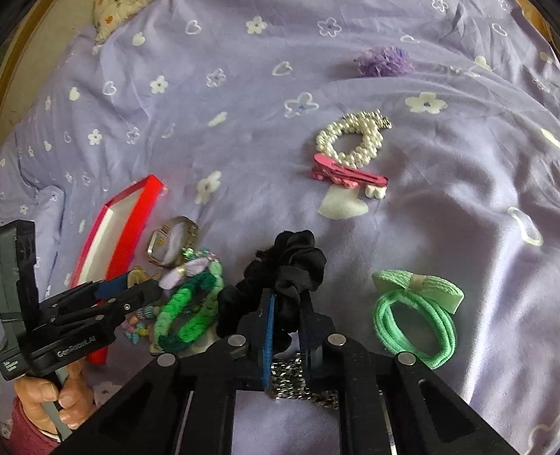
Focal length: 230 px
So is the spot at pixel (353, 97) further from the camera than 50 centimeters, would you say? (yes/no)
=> no
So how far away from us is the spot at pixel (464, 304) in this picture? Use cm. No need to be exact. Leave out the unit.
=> 7
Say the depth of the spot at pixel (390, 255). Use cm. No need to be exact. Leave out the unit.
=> 12
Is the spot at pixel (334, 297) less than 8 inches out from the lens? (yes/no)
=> yes
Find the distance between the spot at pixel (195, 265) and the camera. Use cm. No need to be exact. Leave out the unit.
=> 18
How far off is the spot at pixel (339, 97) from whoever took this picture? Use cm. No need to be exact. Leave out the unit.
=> 23
